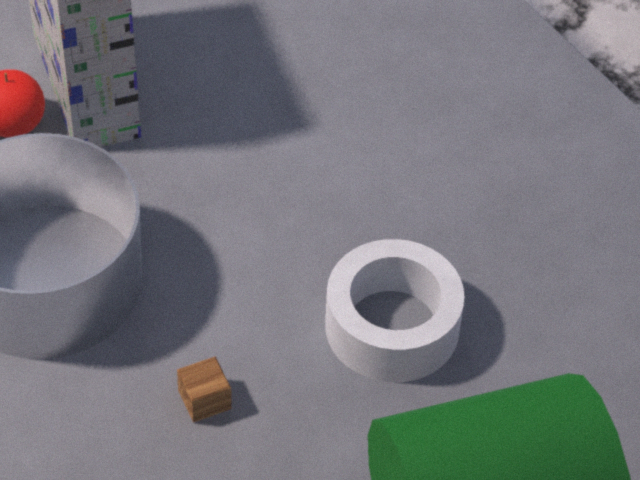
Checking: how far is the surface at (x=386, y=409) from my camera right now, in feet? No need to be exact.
5 feet
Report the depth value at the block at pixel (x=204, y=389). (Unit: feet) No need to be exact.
5 feet
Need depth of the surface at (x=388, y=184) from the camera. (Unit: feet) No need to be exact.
5 feet
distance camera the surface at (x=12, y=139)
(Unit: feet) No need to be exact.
5 feet
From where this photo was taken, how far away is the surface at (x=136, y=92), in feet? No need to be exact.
5 feet
